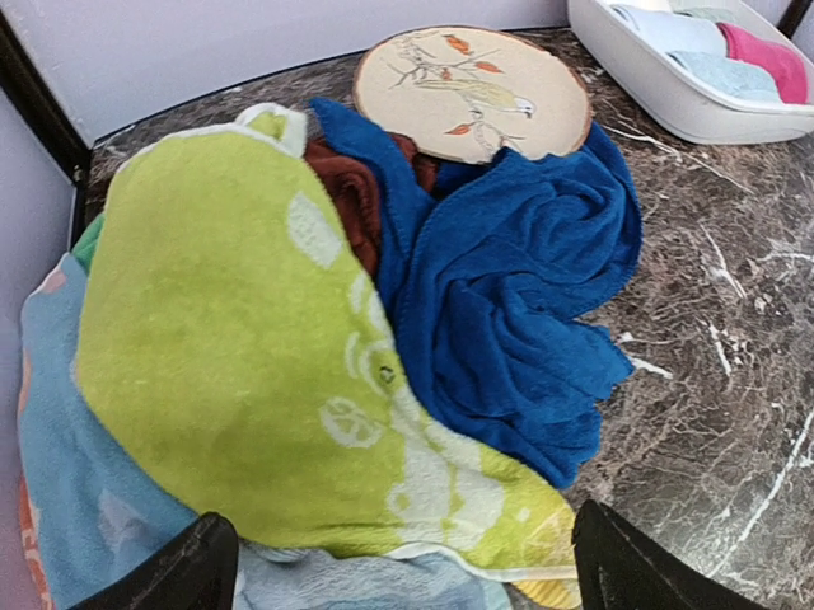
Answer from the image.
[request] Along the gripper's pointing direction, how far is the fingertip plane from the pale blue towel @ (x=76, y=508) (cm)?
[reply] 4.9 cm
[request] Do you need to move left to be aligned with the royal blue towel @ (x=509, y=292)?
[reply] no
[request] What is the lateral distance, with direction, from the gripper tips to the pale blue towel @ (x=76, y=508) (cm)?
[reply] left by 17.2 cm
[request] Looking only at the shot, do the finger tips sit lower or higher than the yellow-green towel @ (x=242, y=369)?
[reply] lower
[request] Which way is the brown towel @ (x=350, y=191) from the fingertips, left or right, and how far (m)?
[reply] left by 0.029 m
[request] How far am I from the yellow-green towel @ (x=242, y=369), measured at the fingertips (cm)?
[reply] 11.9 cm
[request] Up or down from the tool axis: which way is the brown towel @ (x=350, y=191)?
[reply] up
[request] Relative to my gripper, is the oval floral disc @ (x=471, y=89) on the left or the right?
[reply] right
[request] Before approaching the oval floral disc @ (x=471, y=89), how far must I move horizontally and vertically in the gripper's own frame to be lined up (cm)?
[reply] right by 6.0 cm, then up by 11.9 cm
